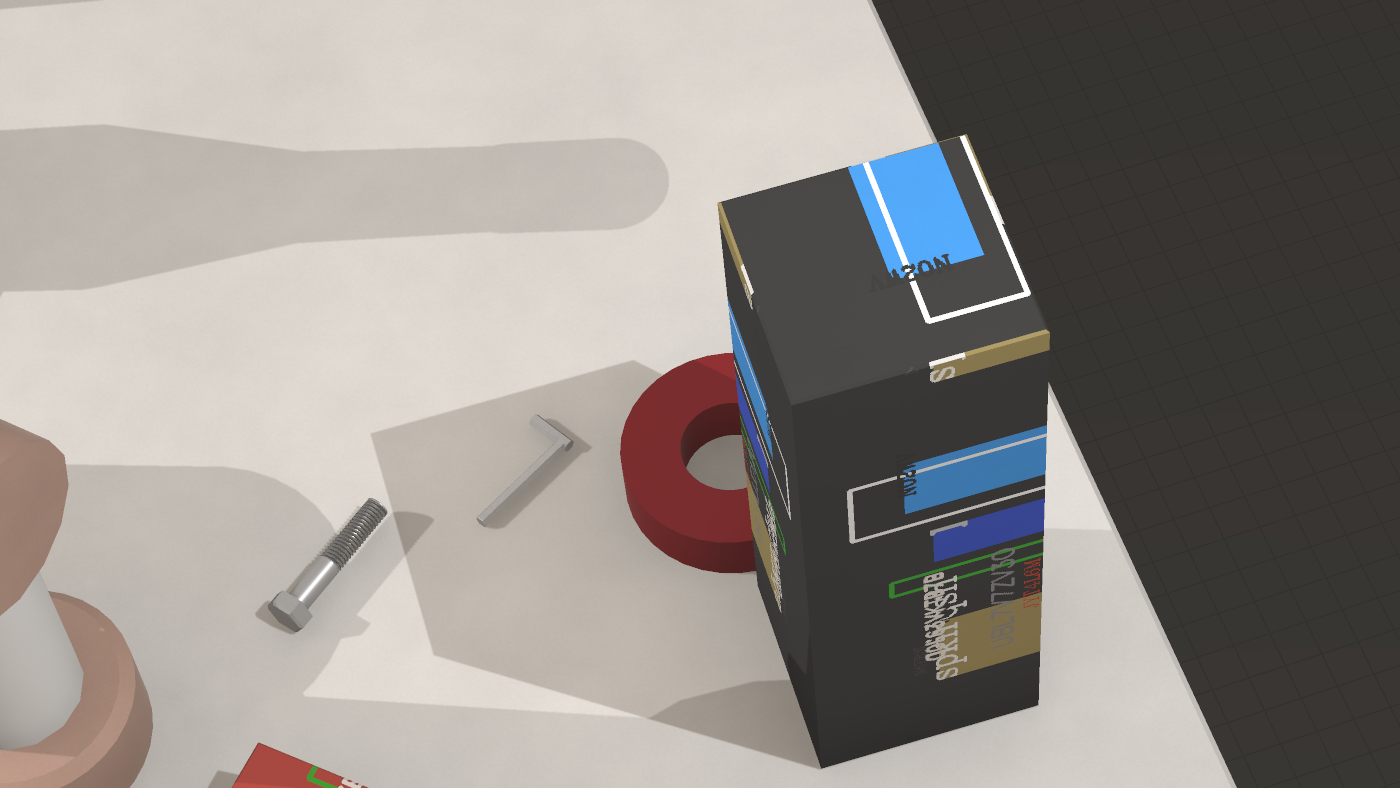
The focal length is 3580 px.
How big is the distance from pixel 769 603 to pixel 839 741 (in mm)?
52

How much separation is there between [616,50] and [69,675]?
310mm

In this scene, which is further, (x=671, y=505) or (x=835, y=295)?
(x=671, y=505)

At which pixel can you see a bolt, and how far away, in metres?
(326, 568), 1.114 metres

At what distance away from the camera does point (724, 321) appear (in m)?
1.166

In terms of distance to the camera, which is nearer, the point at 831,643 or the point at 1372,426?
the point at 831,643

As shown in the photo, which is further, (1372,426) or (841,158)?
(1372,426)

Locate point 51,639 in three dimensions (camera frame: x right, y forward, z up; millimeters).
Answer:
(-187, 1033, -71)

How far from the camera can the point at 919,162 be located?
0.941 meters

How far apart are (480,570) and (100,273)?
0.177 metres

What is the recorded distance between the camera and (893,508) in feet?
3.152

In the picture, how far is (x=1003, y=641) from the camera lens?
1.042 meters

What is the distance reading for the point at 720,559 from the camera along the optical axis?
110.8 centimetres

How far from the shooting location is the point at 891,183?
3.077 ft

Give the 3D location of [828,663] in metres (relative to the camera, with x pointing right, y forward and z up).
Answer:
(0.037, 1.022, -0.077)

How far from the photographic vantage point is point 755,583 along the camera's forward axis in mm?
1112

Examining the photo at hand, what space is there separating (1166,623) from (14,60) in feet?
2.616

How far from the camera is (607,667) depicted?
1100mm
